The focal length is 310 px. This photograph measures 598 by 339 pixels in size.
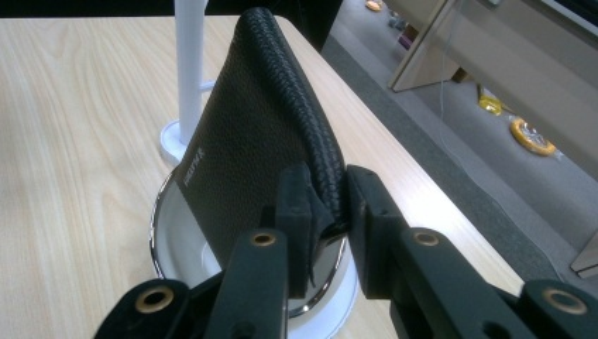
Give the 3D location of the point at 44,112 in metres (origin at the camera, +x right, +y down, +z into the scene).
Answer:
(-0.248, -0.057, 0.297)

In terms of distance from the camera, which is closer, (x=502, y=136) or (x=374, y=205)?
(x=374, y=205)

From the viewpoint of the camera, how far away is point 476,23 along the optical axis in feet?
4.154

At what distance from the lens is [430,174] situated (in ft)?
4.535

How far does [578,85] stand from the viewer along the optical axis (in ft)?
3.401

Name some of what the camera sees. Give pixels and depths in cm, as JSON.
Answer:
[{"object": "bowl", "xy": [165, 233], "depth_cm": 19.4}]

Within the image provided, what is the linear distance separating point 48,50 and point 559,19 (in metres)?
1.414

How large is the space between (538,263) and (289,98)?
155.4 centimetres

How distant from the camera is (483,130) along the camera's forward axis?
1.729 meters

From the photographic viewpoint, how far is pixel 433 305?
2.13 inches

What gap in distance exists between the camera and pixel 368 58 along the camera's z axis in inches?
72.88

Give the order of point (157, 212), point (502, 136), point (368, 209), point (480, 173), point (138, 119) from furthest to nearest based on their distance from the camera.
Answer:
point (502, 136) → point (480, 173) → point (138, 119) → point (157, 212) → point (368, 209)

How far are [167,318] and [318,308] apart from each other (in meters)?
0.133

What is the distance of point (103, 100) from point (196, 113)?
12.8cm

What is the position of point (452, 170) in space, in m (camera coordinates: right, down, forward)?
(0.728, -0.003, 1.441)

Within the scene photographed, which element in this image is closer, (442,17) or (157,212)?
(157,212)

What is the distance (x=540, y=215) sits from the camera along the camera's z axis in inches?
56.29

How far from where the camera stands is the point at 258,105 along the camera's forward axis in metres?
0.141
